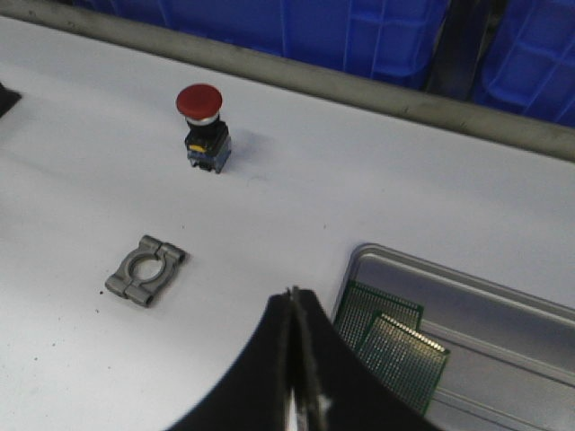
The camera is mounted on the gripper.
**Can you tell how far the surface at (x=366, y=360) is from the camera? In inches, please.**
~13 in.

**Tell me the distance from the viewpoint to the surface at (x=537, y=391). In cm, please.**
~31 cm.

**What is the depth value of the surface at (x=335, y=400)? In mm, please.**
~68 mm.

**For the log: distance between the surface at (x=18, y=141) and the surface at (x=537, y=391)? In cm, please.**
~50 cm.

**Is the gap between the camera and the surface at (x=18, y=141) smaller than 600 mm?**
Yes.

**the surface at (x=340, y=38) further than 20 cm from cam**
Yes.

